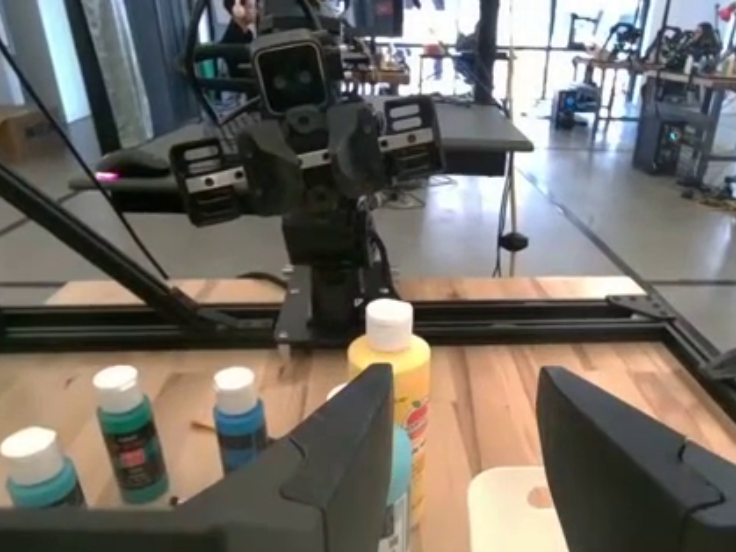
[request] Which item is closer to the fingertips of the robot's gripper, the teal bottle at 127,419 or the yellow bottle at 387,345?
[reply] The yellow bottle.
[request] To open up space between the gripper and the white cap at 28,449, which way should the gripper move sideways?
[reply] Right.
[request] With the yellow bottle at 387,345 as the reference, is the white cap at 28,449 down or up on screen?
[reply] Down.
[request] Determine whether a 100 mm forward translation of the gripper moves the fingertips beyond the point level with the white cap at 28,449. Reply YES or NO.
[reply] NO.
